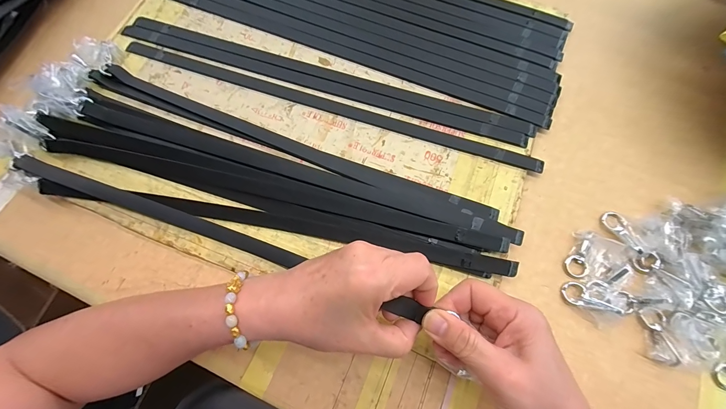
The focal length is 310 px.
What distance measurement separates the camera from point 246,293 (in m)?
0.229

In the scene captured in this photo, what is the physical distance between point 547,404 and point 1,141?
53.8cm

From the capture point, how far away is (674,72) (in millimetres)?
371

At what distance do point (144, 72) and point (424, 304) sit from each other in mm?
418

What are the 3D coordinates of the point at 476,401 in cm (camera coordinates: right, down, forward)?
(10.0, 17.5, 27.1)

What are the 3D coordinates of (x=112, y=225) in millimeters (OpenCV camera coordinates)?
(-261, 22, 319)

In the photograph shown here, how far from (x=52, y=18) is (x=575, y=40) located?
2.237 ft

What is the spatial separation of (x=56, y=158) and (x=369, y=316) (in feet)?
1.238

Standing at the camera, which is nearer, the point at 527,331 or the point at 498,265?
the point at 527,331

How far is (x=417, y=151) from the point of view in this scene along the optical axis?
341 mm

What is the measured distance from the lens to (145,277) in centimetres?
30.6

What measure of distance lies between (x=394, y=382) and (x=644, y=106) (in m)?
0.418

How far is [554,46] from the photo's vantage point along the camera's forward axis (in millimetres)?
375

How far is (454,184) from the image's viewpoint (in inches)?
12.95

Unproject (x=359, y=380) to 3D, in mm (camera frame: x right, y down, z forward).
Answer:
(-4, 159, 276)

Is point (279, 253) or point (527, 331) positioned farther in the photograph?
point (279, 253)

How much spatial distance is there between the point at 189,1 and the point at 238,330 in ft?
1.401

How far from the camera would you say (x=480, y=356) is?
20.7cm

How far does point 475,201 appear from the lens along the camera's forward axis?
1.058 feet

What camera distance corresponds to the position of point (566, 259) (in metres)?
0.310

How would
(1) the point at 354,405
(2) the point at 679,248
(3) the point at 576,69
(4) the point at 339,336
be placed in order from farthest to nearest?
(3) the point at 576,69
(2) the point at 679,248
(1) the point at 354,405
(4) the point at 339,336

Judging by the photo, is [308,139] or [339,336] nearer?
[339,336]

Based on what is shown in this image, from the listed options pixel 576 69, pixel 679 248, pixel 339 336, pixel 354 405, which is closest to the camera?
pixel 339 336
